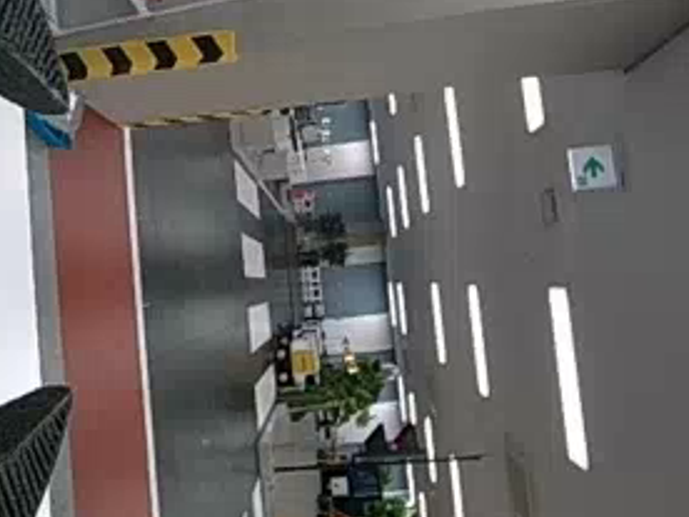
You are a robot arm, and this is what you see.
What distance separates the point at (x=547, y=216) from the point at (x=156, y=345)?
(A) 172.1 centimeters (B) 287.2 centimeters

B

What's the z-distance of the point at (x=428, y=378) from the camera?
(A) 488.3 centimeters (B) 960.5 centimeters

B

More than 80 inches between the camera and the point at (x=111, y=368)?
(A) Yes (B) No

A

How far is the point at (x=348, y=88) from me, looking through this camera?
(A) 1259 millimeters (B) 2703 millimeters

B

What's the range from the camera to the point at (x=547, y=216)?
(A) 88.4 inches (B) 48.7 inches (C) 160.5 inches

C

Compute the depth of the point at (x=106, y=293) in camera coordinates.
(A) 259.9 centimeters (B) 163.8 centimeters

A

